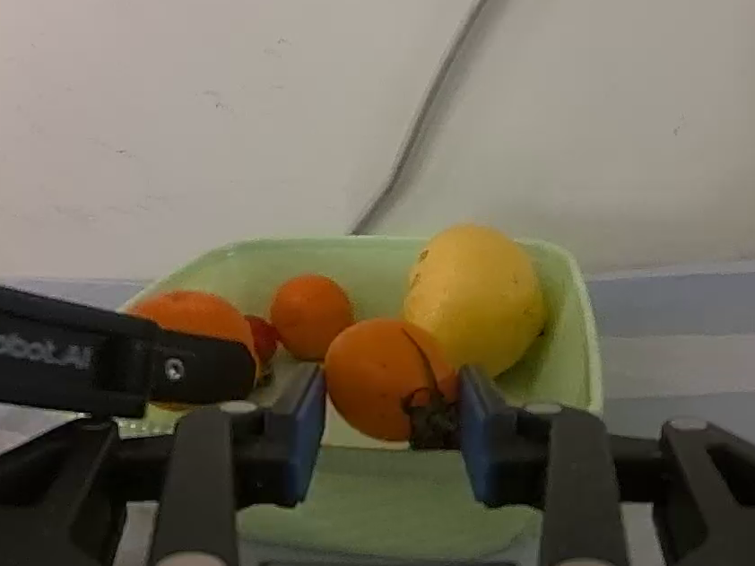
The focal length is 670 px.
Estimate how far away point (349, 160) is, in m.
0.39
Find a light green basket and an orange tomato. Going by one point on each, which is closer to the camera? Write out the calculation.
Light green basket: at (375, 498), depth ≈ 16.3 cm
Orange tomato: at (310, 311), depth ≈ 28.8 cm
Compare the depths: 16.3 < 28.8
Closer to the camera: light green basket
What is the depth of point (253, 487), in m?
0.09
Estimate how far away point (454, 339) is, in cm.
24.6
